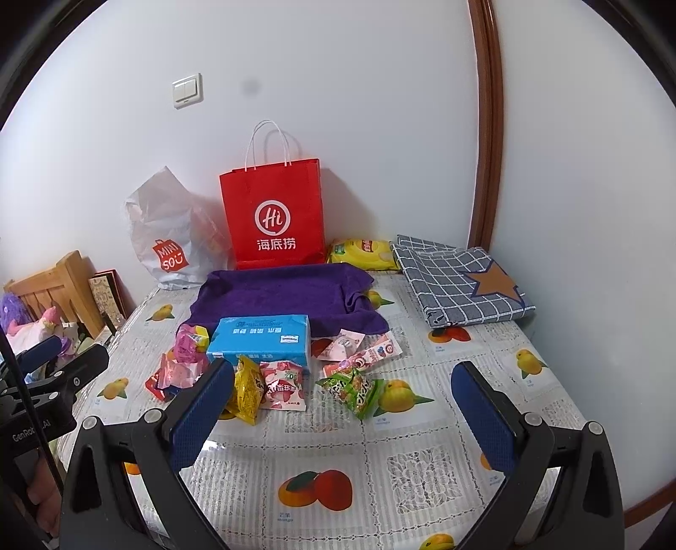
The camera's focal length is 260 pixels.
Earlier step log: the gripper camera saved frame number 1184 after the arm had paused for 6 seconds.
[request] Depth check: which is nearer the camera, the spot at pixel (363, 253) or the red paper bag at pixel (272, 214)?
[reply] The red paper bag.
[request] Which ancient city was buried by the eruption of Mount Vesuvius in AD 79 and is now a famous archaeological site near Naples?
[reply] The city was Pompeii.
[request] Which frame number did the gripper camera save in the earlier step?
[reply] The gripper camera saved frame number 1184.
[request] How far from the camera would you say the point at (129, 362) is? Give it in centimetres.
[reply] Around 37.8 cm.
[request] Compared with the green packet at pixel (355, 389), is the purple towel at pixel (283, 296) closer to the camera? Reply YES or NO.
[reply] NO.
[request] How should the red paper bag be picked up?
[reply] Gently, by its handles.
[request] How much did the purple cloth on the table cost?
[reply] Can't tell from the photo.
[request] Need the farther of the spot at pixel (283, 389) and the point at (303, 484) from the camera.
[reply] The spot at pixel (283, 389).
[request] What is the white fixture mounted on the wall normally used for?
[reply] It is a wall switch, normally used to turn lights on and off.
